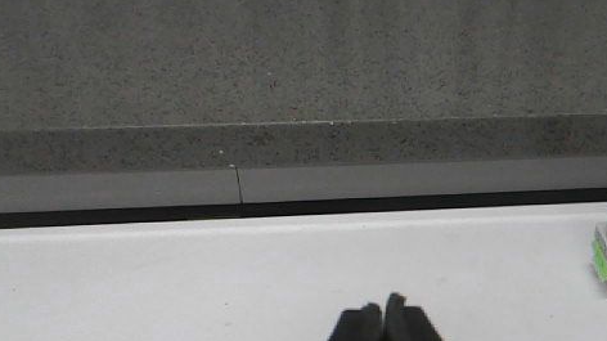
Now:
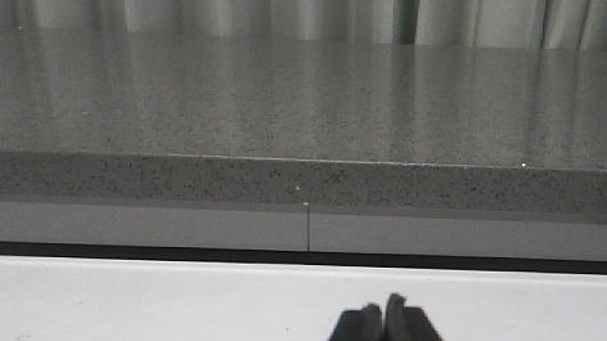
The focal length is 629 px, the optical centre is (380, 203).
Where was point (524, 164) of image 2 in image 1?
[453, 112]
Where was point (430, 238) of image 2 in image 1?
[363, 184]
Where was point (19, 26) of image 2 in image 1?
out of view
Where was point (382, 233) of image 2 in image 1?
[314, 183]
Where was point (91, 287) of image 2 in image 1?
[21, 269]
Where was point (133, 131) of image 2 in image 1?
[32, 91]
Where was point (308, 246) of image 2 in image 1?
[240, 199]
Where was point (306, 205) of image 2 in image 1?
[233, 166]
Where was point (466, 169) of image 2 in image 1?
[394, 123]
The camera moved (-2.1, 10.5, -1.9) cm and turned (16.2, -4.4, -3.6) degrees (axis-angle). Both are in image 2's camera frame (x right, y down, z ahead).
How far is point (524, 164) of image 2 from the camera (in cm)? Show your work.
Match in image 1: (453, 112)
Lens distortion: small
Corrected for the turn = (453, 112) rotated by (-16.2, 4.4, 3.6) degrees = (503, 297)
Parallax in y = 297 - 164 = 133 px
Pixels from centre = 297 - 203 = 94 px
Depth = (focal length * move down - pixels from centre * move ahead) / parallax = (629 * 10.5 - 94 * (-1.9)) / 133 = (6604.5 - (-178.6)) / 133 = 6783.1 / 133 = 51.0 cm
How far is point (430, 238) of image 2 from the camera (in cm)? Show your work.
Match in image 1: (363, 184)
Lens distortion: small
Corrected for the turn = (363, 184) rotated by (-16.2, 4.4, 3.6) degrees = (407, 366)
Parallax in y = 366 - 238 = 128 px
Pixels from centre = 366 - 203 = 163 px
Depth = (focal length * move down - pixels from centre * move ahead) / parallax = (629 * 10.5 - 163 * (-1.9)) / 128 = (6604.5 - (-309.7)) / 128 = 6914.2 / 128 = 54.0 cm
